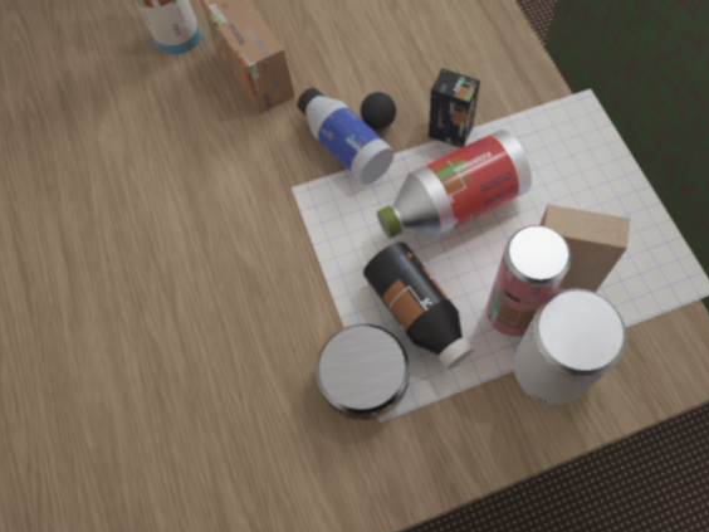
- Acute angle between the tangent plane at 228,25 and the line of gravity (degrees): 89
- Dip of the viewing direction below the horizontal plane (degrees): 65
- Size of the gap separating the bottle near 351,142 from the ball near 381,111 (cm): 0.6
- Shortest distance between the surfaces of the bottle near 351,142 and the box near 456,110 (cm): 5.3
